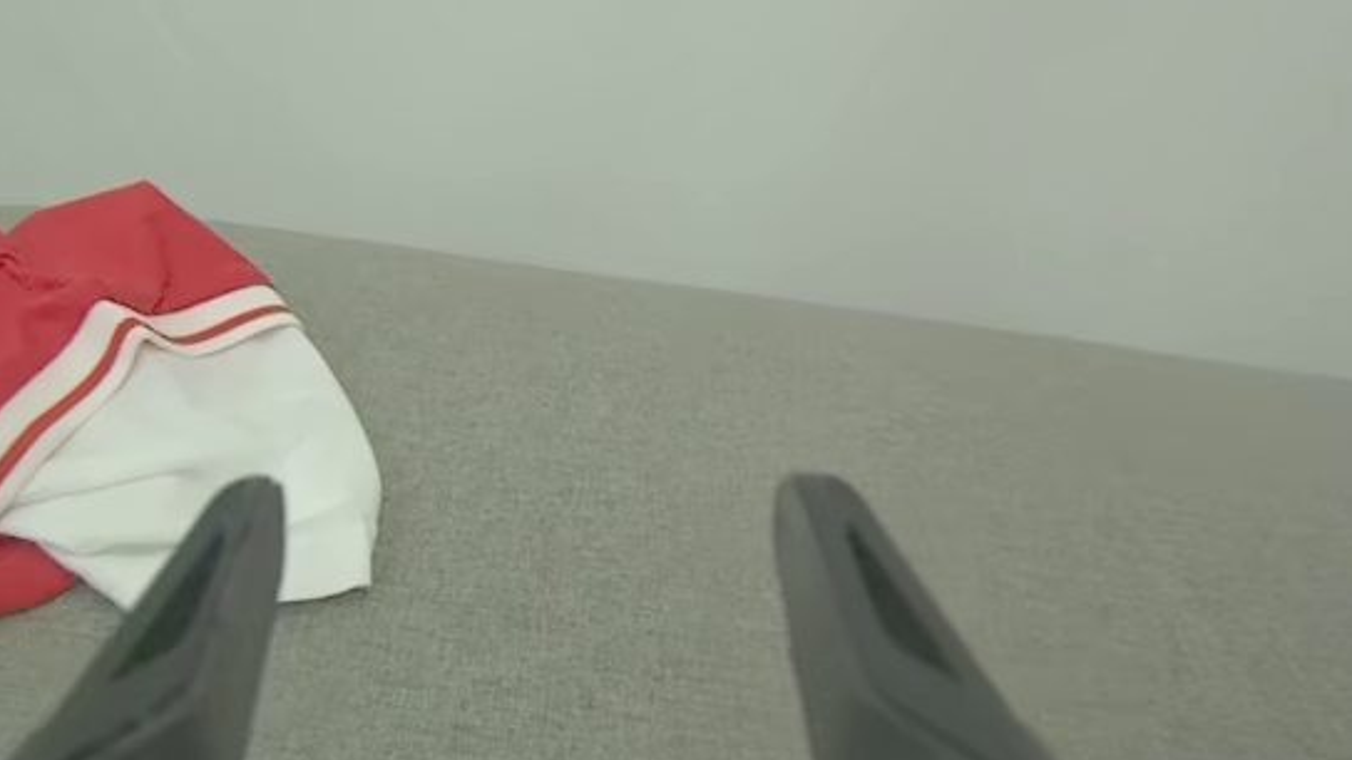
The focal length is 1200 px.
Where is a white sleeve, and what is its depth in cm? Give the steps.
Position in the image: (229, 413)
Opposite edges: (39, 469), (374, 459)
Size in the image = sqrt((374 - 39)**2 + (469 - 459)**2) = 335 px
Actual size ~ 8.5 cm
Distance = focal length * actual size / size in the image = 1200 * 8.5 / 335 = 30.4 cm
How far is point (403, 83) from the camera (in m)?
0.642
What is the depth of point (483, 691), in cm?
27.0
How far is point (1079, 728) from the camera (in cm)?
27.5
